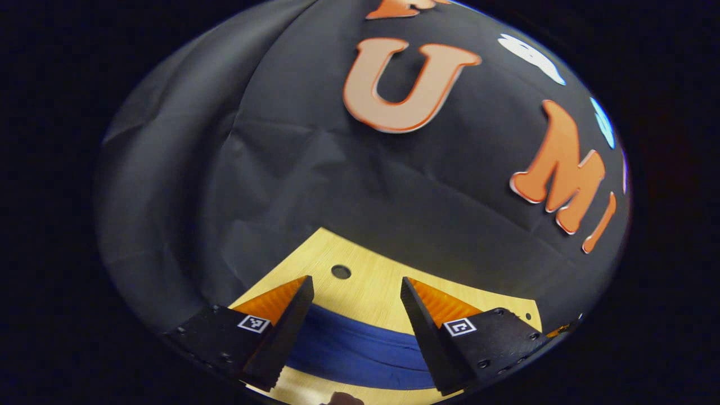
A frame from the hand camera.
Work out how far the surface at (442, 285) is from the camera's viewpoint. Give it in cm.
That's 53.7 centimetres.
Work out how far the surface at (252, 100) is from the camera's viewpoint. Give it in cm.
That's 39.8 centimetres.
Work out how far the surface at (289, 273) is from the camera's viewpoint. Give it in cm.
That's 41.3 centimetres.
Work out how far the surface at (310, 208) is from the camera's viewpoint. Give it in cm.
That's 61.1 centimetres.
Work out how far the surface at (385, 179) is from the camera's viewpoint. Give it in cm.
That's 46.4 centimetres.
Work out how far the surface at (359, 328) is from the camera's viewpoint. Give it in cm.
That's 31.5 centimetres.
